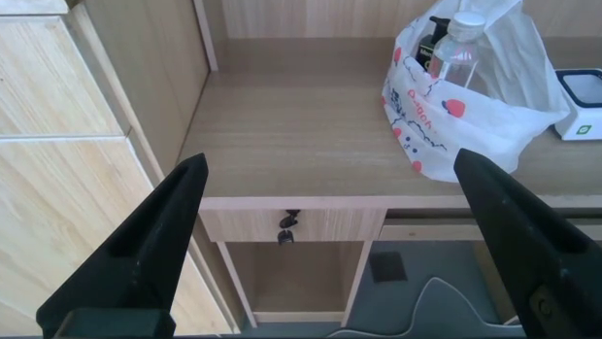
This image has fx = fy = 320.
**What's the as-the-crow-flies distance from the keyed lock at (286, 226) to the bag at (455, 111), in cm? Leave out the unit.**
28.0

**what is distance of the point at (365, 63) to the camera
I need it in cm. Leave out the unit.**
65.9

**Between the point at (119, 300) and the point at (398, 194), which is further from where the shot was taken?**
point at (398, 194)

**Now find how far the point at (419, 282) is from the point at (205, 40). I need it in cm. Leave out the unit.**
94.9

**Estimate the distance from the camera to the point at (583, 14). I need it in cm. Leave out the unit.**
71.0

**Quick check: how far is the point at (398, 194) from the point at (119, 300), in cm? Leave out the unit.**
41.2

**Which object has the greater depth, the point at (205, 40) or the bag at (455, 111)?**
point at (205, 40)

